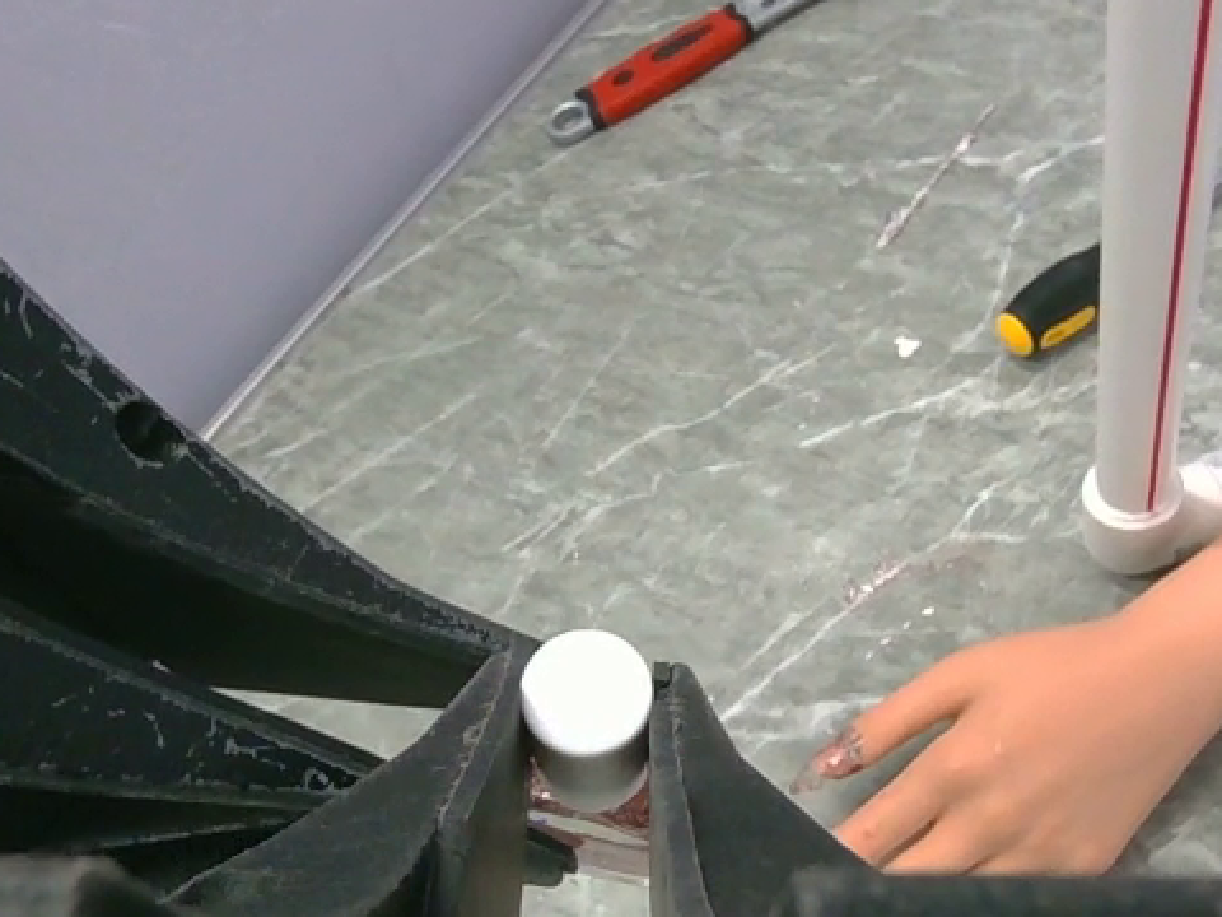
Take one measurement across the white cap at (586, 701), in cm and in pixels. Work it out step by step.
Real span ≈ 2.3 cm
Opposite edges: (586, 630), (586, 811)
Span in the image = 811 - 630 = 181 px
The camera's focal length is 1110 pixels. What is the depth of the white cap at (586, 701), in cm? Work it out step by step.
Depth = focal length * real span / span in the image = 1110 * 2.3 / 181 = 14.1 cm
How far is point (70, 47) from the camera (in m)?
0.555
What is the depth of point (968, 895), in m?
0.033
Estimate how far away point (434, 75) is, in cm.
72.2
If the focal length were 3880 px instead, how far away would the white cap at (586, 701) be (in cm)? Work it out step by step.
Depth = focal length * real span / span in the image = 3880 * 2.3 / 181 = 49.3 cm
